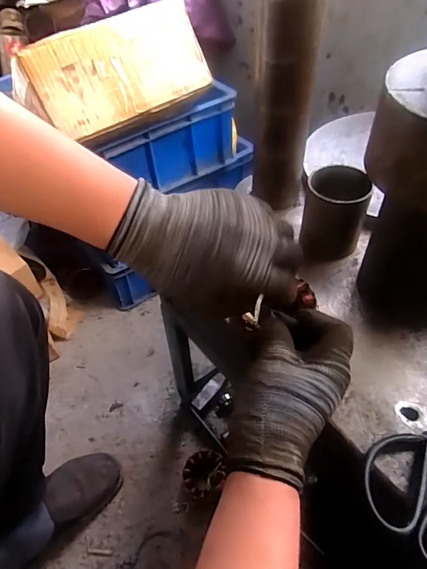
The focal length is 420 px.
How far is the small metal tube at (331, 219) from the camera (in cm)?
50.1
